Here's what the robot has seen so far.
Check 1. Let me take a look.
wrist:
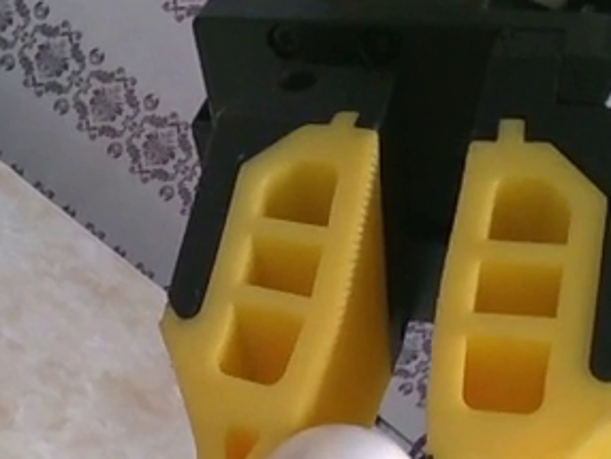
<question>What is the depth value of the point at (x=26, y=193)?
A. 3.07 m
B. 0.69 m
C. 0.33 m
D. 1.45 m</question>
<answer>B.</answer>
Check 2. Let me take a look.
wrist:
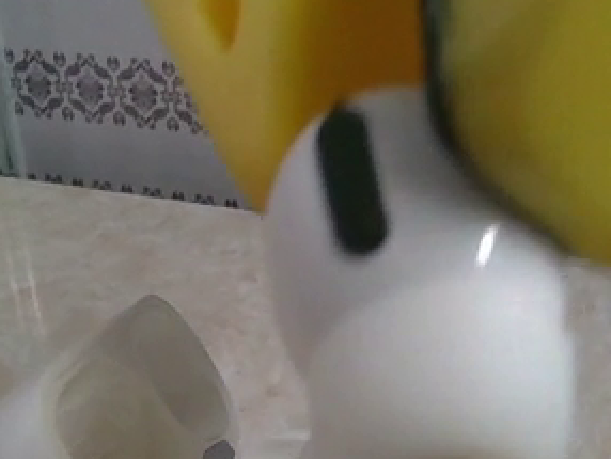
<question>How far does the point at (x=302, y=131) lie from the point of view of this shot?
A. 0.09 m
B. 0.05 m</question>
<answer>B.</answer>
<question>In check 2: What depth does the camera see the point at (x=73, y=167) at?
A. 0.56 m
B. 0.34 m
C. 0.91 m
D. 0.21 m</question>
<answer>C.</answer>
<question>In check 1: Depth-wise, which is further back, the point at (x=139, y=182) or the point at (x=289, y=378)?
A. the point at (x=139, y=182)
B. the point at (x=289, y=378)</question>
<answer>A.</answer>
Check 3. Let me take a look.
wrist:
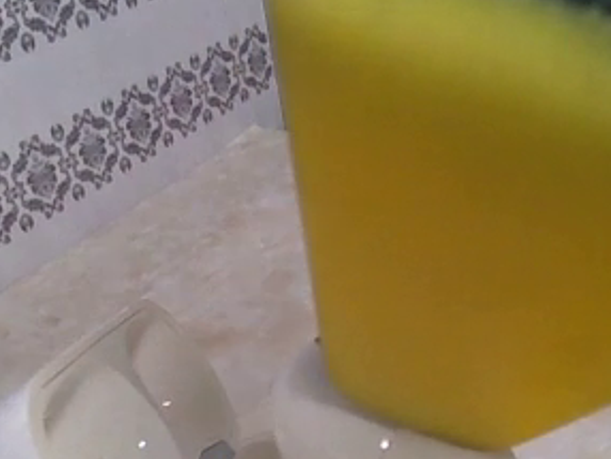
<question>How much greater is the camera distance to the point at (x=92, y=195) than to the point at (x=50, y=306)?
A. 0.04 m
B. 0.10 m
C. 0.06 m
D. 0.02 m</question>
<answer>B.</answer>
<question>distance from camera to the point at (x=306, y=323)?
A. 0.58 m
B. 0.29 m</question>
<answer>A.</answer>
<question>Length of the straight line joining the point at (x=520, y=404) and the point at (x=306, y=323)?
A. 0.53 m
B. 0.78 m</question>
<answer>A.</answer>
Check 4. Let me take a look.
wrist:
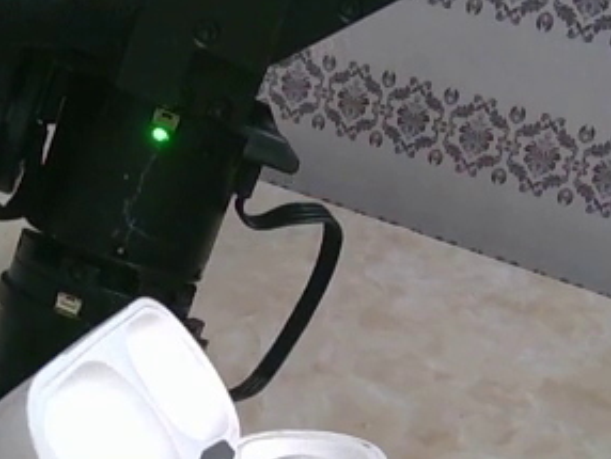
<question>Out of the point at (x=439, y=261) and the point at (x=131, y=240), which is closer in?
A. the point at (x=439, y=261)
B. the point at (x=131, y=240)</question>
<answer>B.</answer>
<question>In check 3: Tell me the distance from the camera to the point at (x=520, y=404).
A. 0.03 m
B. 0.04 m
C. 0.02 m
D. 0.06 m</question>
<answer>D.</answer>
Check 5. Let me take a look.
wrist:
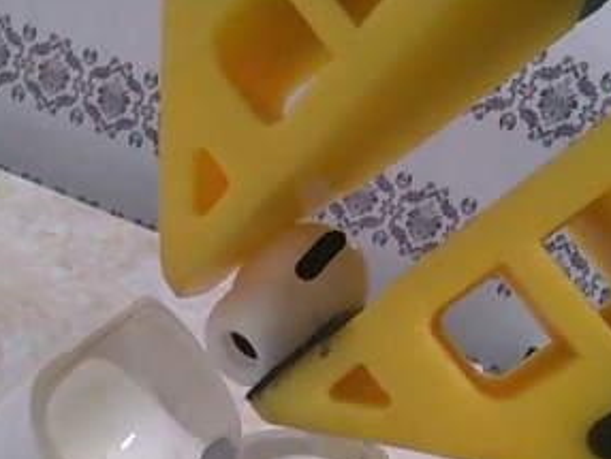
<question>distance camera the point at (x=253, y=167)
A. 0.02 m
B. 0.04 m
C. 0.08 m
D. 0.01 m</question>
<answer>C.</answer>
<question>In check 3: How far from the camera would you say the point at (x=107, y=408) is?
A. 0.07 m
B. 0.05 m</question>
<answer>A.</answer>
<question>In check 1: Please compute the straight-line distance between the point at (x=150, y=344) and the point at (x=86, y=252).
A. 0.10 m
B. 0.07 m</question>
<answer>A.</answer>
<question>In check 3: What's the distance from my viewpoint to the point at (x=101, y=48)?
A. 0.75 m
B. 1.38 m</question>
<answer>A.</answer>
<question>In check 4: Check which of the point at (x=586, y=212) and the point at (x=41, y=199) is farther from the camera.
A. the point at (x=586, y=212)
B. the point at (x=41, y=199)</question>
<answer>A.</answer>
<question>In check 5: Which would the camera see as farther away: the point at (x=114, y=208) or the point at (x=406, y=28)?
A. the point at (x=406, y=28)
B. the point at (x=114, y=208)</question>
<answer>B.</answer>
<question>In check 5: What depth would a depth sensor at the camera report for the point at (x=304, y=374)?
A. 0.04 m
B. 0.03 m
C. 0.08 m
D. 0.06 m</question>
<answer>C.</answer>
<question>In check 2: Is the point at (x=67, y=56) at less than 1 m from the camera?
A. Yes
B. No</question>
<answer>A.</answer>
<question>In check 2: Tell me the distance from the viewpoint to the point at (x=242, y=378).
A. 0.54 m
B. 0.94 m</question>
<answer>A.</answer>
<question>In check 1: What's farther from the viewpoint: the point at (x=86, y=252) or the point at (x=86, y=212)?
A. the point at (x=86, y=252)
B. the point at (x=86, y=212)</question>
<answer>B.</answer>
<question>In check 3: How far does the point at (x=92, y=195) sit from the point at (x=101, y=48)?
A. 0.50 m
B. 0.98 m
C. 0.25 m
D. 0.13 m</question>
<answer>D.</answer>
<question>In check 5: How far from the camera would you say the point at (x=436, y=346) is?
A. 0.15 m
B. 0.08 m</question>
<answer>B.</answer>
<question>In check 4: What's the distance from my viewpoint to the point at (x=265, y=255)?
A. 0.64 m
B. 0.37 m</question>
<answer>A.</answer>
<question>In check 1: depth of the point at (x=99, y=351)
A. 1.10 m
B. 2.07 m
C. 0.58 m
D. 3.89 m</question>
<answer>C.</answer>
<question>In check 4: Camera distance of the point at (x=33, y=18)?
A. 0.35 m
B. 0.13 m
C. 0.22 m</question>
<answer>C.</answer>
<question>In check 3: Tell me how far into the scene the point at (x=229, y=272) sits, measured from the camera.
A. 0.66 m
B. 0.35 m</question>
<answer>A.</answer>
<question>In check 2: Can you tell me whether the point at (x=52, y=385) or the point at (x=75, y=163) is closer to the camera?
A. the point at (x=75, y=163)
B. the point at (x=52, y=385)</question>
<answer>B.</answer>
